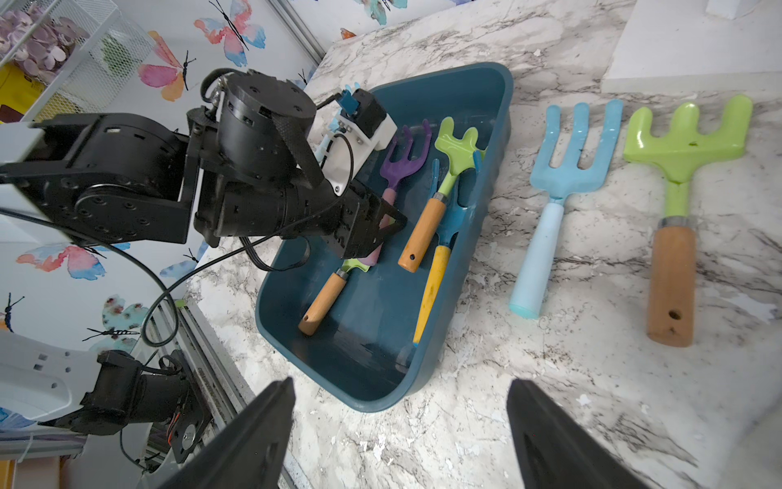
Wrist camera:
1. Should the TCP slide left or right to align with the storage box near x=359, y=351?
Left.
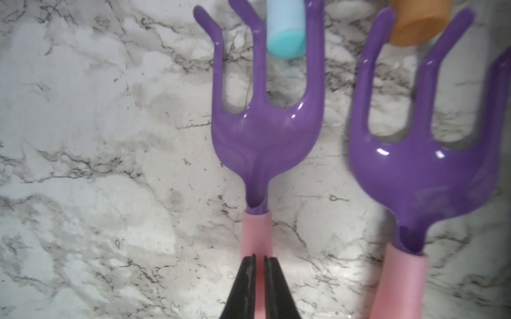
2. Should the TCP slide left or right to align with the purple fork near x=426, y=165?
Right.
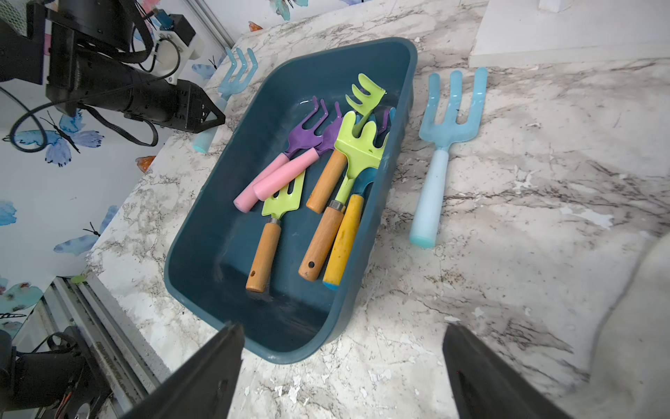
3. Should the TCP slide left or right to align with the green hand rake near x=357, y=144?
Right.
